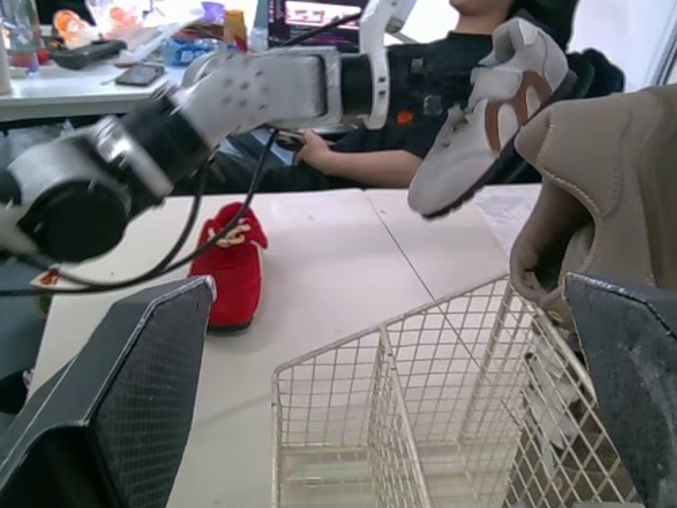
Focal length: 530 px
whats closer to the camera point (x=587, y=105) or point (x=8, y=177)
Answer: point (x=587, y=105)
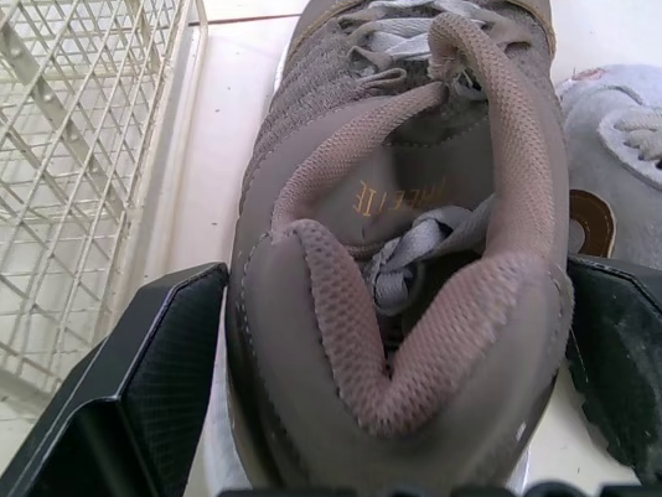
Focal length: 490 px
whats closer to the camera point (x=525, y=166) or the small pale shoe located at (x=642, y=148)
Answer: point (x=525, y=166)
